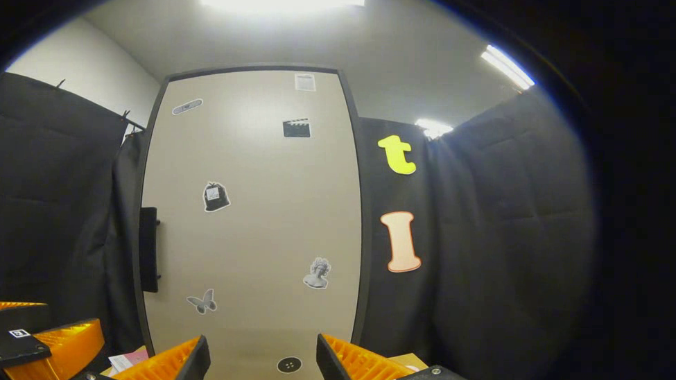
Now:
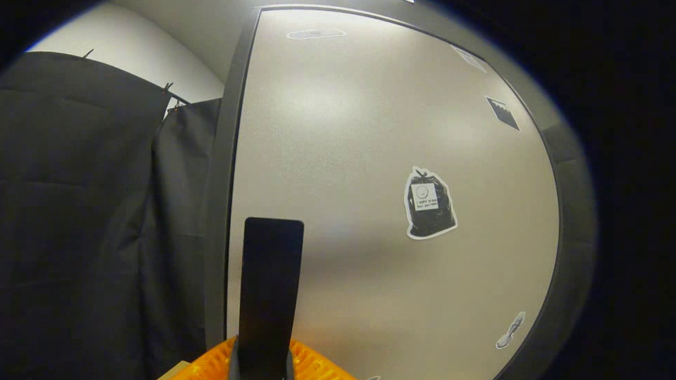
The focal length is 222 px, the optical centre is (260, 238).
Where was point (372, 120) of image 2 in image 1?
[193, 162]
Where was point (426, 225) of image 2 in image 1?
[213, 205]
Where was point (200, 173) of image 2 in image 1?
hidden
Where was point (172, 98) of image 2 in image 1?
[129, 124]
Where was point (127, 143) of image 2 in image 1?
[93, 167]
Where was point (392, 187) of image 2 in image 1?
[197, 192]
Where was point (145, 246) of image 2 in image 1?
[108, 251]
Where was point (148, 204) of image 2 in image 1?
[109, 218]
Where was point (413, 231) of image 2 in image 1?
[207, 209]
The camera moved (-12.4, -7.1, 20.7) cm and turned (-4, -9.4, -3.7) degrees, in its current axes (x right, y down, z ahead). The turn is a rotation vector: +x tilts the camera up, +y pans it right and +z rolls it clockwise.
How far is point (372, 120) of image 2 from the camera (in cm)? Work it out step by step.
Match in image 1: (193, 162)
Lens distortion: too large to triangulate
Estimated depth ≈ 12.2 cm
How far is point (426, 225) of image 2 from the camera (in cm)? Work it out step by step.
Match in image 1: (213, 205)
Lens distortion: too large to triangulate
Estimated depth ≈ 11.9 cm
